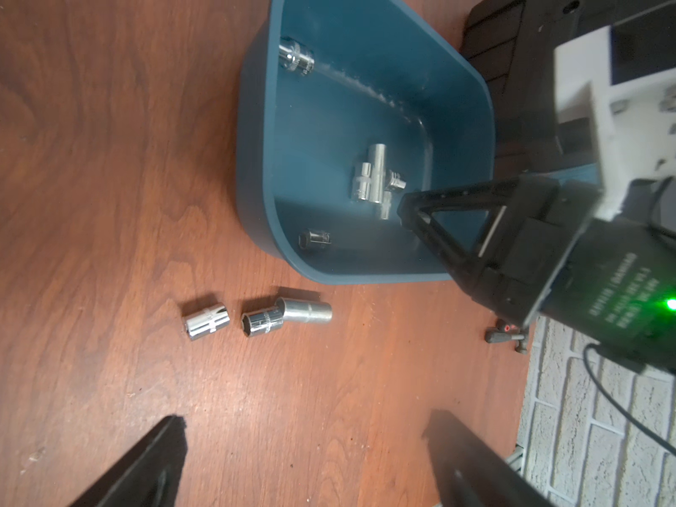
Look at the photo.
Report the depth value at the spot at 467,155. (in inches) 12.0 inches
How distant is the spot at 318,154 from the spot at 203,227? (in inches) 4.2 inches
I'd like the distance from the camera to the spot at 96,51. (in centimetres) 13.4 centimetres
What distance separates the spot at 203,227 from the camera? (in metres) 0.176 metres
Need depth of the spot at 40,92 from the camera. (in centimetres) 12.1 centimetres
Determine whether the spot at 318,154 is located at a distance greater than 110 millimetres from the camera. yes
